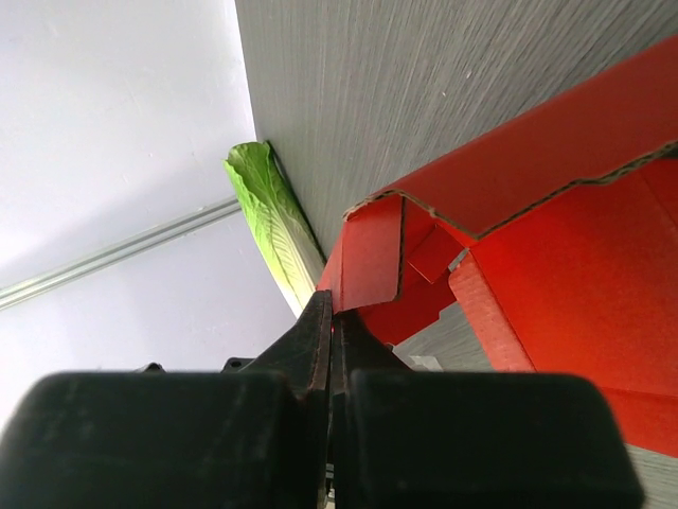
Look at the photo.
Nearer to camera: pixel (x=148, y=255), or pixel (x=314, y=187)?

Pixel (x=314, y=187) sits closer.

If I drew a straight line from pixel (x=200, y=76) to pixel (x=194, y=435), how long would it be? Round it.

Around 62cm.

Estimate the camera's range to pixel (x=563, y=492). Round it.

3cm or so.

Tell me if pixel (x=194, y=435) is beyond 8cm from the camera. Reply YES or NO.

NO.

